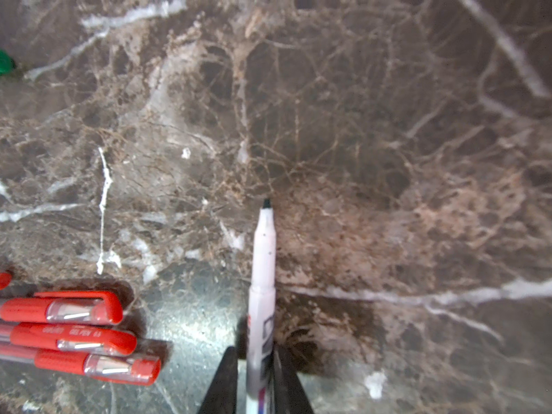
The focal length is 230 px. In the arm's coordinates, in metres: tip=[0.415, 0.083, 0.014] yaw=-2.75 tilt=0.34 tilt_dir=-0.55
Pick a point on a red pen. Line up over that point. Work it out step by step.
Red pen: at (75, 306)
Spot straight below the gripper: (251, 340)
Gap right in the image ≈ -0.082 m
Gap up in the image ≈ 0.005 m
Image right, in the arm's axes = (cos(yaw), sin(yaw)) = (cos(-2.75), sin(-2.75)) = (-0.924, -0.382)
Image up, in the arm's axes = (-sin(yaw), cos(yaw)) = (0.382, -0.924)
Move = gap right * image right + gap up * image up = -0.082 * (-0.924, -0.382) + 0.005 * (0.382, -0.924) = (0.078, 0.027) m
New position = tip + move = (0.415, 0.083) + (0.078, 0.027) = (0.493, 0.110) m
Length of the move = sqrt(0.078^2 + 0.027^2) = 0.083 m
Already lined up (within 0.02 m)? 0.083 >= 0.02, so no
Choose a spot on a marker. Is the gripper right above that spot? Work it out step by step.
Marker: at (262, 289)
Spot straight below the gripper: (251, 340)
Gap right in the image ≈ 0.004 m
Gap up in the image ≈ 0.023 m
Image right, in the arm's axes = (cos(yaw), sin(yaw)) = (cos(-2.75), sin(-2.75)) = (-0.924, -0.382)
Image up, in the arm's axes = (-sin(yaw), cos(yaw)) = (0.382, -0.924)
Move = gap right * image right + gap up * image up = 0.004 * (-0.924, -0.382) + 0.023 * (0.382, -0.924) = (0.005, -0.023) m
New position = tip + move = (0.415, 0.083) + (0.005, -0.023) = (0.420, 0.060) m
Length of the move = sqrt(0.005^2 + (-0.023)^2) = 0.024 m
Lined up (within 0.02 m)? 0.024 >= 0.02, so no
